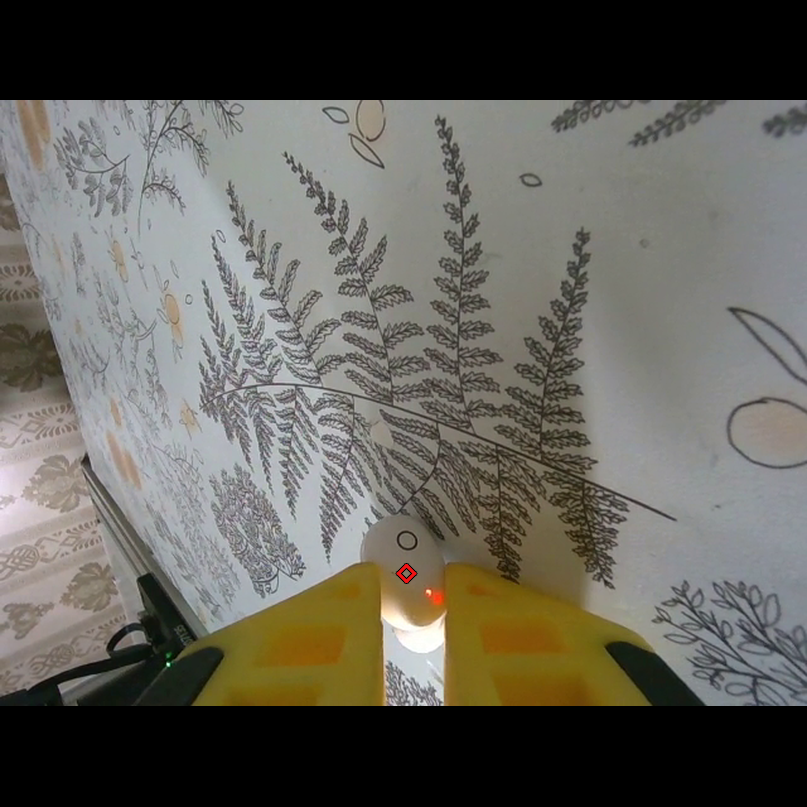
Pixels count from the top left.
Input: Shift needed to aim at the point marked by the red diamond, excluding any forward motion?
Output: 0.1 cm left, then 0.4 cm up
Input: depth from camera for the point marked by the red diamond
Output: approx. 9.2 cm
